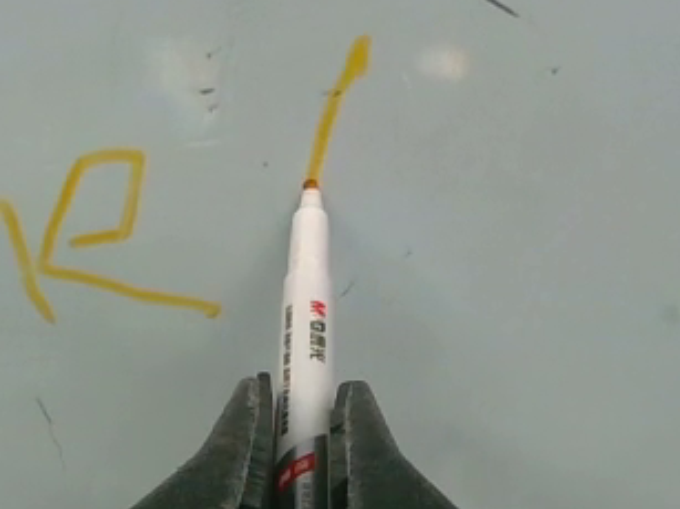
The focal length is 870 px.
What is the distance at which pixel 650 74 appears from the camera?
0.185 metres

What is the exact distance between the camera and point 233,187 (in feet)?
0.650

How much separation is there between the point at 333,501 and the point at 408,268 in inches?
4.24

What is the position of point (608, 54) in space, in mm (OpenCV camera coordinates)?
(56, -42, 183)

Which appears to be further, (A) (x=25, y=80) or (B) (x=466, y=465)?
(B) (x=466, y=465)

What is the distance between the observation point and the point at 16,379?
8.70 inches

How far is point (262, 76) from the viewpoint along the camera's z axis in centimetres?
18.7

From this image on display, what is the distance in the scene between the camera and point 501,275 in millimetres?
206

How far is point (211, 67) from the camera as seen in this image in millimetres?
186

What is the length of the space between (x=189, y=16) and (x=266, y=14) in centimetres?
1.6

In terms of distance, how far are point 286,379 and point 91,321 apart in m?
0.087

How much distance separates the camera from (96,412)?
0.226 metres

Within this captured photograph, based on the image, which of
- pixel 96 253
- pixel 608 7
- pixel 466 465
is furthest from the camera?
pixel 466 465

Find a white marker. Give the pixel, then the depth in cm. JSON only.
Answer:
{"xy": [306, 304], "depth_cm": 16.1}

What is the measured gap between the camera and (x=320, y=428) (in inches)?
5.02

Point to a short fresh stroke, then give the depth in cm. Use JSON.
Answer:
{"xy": [355, 60], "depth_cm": 18.5}

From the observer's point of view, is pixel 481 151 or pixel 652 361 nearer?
pixel 481 151

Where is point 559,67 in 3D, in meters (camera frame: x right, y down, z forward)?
(0.046, -0.040, 0.185)

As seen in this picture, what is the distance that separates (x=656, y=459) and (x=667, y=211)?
2.85 inches
